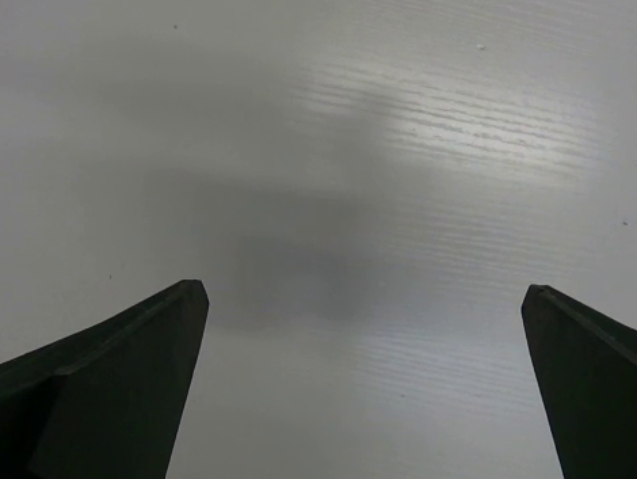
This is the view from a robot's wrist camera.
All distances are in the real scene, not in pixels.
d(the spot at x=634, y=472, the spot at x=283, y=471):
26 centimetres.
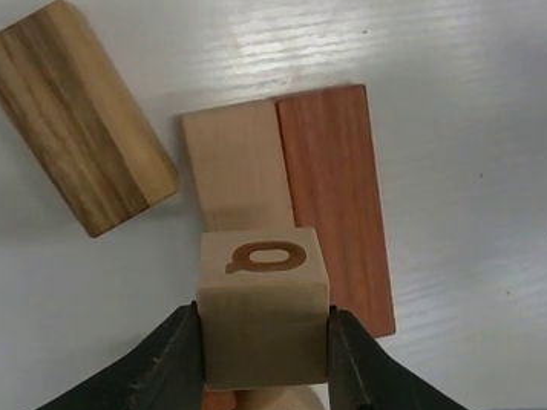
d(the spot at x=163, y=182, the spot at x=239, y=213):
3 centimetres.
